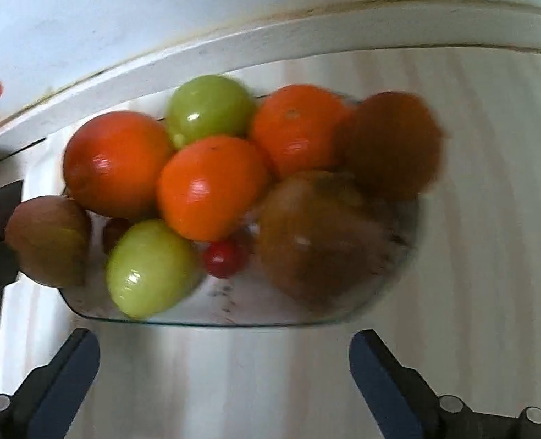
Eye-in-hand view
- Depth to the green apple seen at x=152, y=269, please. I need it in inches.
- Around 6.8 in.
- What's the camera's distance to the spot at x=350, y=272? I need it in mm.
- 151 mm or so.
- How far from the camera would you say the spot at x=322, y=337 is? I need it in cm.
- About 19.0 cm.
